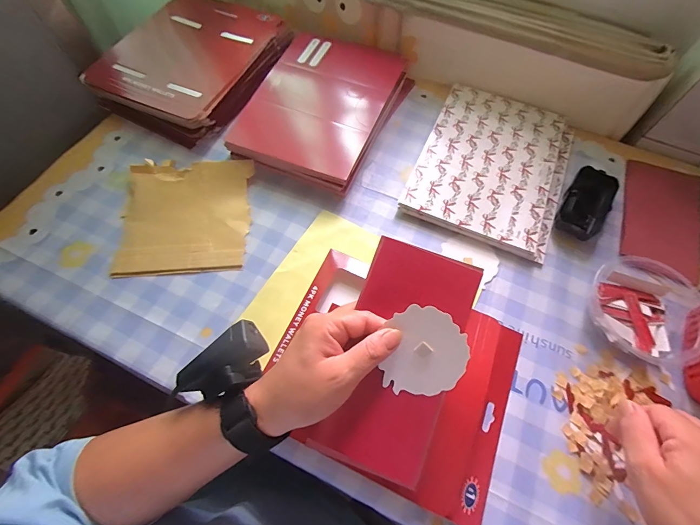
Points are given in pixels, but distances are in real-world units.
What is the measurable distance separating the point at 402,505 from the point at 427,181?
1.183 ft

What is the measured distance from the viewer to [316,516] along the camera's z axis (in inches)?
16.20

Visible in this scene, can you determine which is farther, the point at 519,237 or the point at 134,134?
the point at 134,134

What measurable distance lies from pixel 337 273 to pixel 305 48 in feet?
1.232

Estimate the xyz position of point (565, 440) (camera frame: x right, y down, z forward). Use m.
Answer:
(0.208, 0.172, 0.331)

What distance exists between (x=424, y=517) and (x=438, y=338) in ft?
0.564

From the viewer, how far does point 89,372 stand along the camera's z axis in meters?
0.797

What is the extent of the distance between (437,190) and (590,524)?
369mm

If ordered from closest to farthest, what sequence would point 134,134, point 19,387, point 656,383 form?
point 656,383
point 134,134
point 19,387

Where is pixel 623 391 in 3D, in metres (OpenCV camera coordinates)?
(0.279, 0.131, 0.349)

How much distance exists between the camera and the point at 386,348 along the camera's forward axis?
0.840ft

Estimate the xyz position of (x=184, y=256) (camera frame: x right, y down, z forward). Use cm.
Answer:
(-19.2, -0.7, 39.7)

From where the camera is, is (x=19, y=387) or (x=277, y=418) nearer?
(x=277, y=418)

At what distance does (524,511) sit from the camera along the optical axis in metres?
0.306

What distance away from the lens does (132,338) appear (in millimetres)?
357

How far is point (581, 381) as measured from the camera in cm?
35.5

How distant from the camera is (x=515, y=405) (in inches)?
13.58

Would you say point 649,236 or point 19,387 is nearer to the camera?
point 649,236

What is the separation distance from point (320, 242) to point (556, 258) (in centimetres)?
29.2

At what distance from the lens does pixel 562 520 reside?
0.994 feet

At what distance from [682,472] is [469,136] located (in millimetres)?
420

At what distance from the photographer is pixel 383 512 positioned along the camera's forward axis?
0.989ft

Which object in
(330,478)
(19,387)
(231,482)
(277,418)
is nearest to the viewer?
(277,418)
